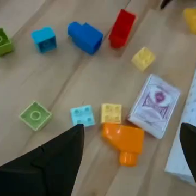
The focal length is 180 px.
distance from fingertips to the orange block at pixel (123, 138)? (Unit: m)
0.16 m
